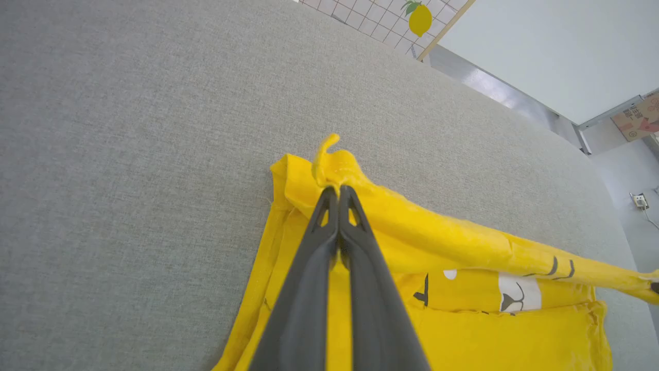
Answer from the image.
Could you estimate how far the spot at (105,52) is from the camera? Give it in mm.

201 mm from the camera.

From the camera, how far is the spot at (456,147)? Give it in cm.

Estimated at 32.8 cm.

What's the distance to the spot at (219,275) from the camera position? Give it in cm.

It's about 17.3 cm away.

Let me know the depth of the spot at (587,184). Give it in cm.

47.3 cm, roughly.

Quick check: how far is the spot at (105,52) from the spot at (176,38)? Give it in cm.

Close to 5.8 cm.

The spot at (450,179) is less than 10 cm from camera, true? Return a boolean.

False

